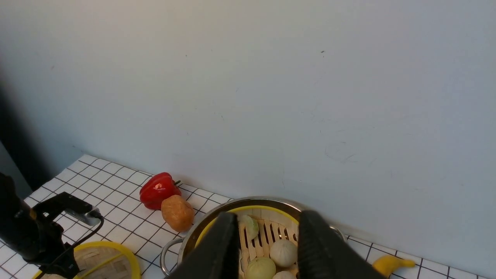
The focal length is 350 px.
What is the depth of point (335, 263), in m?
0.082
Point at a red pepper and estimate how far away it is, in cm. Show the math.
Pixel: (161, 188)
Edges: (142, 202), (173, 181)
Size in pixels = sqrt((173 - 142)**2 + (202 - 181)**2) = 37 px
True size ~ 8.6 cm
Depth = focal length * true size / size in pixels = 350 * 8.6 / 37 = 81.4 cm
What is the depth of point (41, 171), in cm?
131.0
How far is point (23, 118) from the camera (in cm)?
112.7
